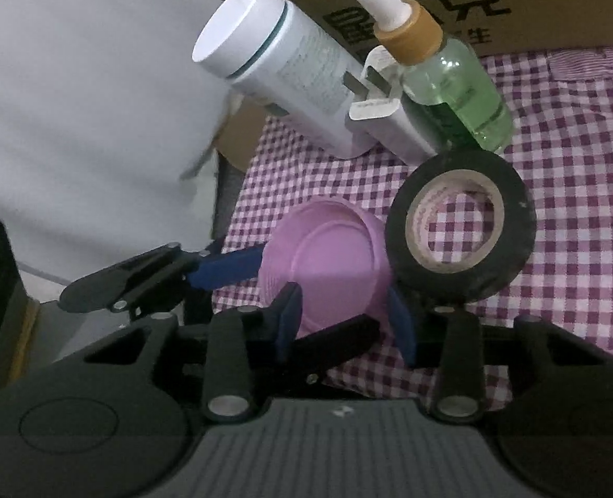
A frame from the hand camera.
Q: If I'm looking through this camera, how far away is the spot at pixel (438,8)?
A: Approx. 14.2 centimeters.
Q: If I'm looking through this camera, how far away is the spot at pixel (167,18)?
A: Approx. 97.1 centimeters.
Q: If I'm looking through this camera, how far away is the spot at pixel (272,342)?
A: Approx. 9.5 centimeters.
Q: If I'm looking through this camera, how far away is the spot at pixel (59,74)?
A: Approx. 81.7 centimeters.
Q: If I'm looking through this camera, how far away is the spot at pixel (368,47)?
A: Approx. 19.2 centimeters.
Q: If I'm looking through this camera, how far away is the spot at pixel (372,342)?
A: Approx. 14.5 centimeters.
